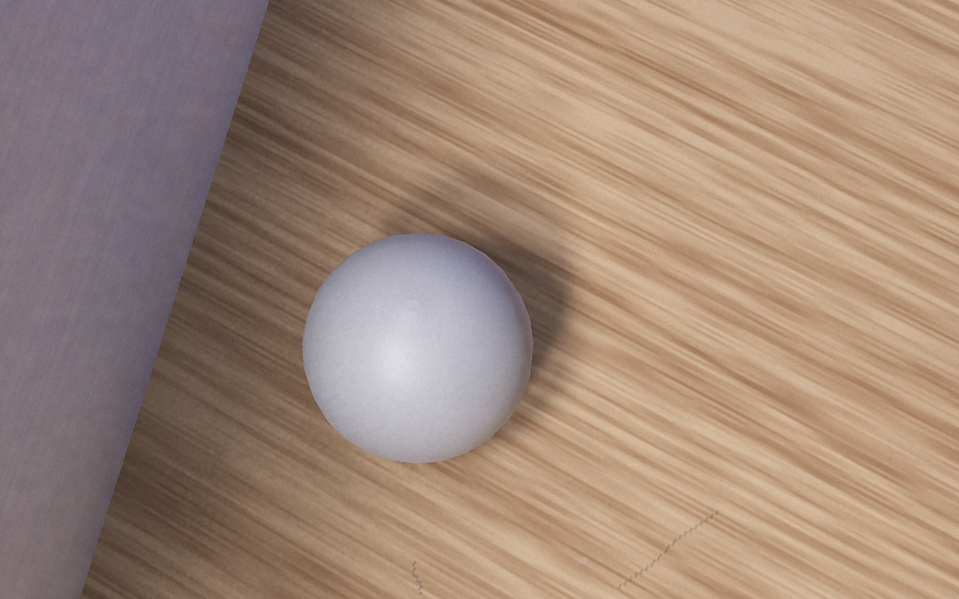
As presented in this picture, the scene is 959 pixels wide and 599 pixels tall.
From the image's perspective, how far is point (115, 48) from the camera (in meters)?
0.31

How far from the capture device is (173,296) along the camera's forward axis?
1.287 feet

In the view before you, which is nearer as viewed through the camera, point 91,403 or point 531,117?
point 91,403

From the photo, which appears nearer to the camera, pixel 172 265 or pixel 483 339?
pixel 483 339

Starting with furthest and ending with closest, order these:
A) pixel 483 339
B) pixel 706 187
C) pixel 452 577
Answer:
1. pixel 706 187
2. pixel 452 577
3. pixel 483 339

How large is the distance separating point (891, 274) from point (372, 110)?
0.498 feet

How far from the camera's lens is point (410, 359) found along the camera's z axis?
1.081 ft

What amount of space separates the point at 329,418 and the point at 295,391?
38 millimetres

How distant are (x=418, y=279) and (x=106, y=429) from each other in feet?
0.29

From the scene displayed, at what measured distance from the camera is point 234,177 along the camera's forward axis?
40.7 cm

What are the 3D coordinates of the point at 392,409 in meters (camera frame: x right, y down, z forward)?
(-0.020, 0.025, 0.333)

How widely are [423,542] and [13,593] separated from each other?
10.1cm

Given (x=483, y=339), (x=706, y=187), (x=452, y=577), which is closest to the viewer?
(x=483, y=339)

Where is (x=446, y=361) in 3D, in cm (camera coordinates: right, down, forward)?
(-0.8, 1.4, 33.1)

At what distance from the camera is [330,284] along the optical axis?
346 millimetres

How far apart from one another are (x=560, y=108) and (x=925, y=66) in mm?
107

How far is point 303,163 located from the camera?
40.9 centimetres

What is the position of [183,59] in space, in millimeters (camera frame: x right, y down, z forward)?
(-74, -60, 361)

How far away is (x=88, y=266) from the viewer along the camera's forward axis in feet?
1.06

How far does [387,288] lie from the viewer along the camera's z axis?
334 millimetres

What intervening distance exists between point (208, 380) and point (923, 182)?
204mm

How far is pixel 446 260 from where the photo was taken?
34.1cm
